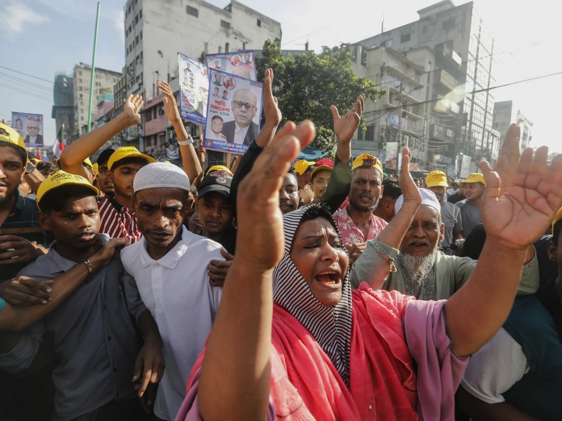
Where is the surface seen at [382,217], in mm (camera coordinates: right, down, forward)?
(1481, 95, 4456)

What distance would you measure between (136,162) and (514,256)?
2885 millimetres

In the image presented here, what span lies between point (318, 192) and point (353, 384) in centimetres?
358

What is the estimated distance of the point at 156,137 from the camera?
3509cm

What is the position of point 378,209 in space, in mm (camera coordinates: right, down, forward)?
(1450, -12, 4555)

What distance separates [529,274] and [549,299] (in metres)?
0.14

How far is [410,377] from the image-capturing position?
4.51 feet

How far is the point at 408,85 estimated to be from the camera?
3674 cm

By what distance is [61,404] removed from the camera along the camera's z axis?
1.73m

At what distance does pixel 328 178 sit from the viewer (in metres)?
4.81

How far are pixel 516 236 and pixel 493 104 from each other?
71947 millimetres

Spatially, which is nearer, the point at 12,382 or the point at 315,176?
the point at 12,382

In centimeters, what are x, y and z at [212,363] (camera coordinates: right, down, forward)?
(-19, 42, 85)

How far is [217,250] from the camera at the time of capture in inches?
77.8

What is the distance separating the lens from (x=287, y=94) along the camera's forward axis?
50.4 ft

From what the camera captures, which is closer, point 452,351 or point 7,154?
point 452,351

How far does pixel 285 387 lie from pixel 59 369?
4.80 ft

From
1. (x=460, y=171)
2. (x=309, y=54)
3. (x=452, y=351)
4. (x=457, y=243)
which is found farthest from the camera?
(x=460, y=171)

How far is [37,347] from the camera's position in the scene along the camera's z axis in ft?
5.51

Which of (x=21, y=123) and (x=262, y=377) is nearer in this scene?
(x=262, y=377)

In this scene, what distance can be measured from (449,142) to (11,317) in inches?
2059

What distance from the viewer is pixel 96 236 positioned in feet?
6.67

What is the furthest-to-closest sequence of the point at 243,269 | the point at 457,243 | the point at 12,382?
the point at 457,243
the point at 12,382
the point at 243,269
